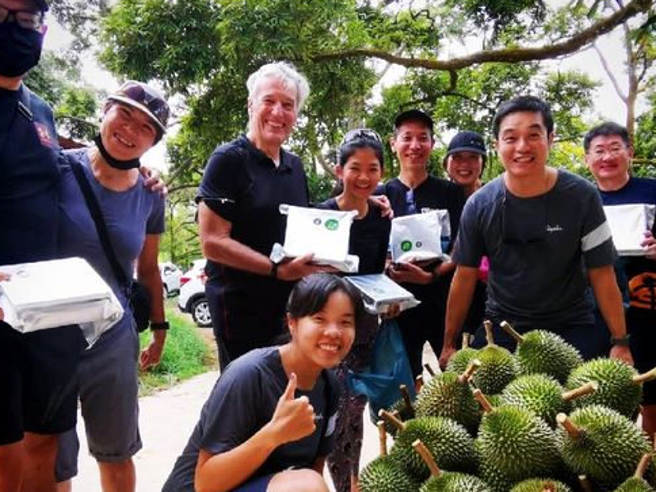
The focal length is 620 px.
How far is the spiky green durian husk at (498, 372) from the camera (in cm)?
212.1
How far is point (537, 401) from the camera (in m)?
1.853
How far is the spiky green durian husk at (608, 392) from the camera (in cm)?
186.6
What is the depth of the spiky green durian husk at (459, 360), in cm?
223.2
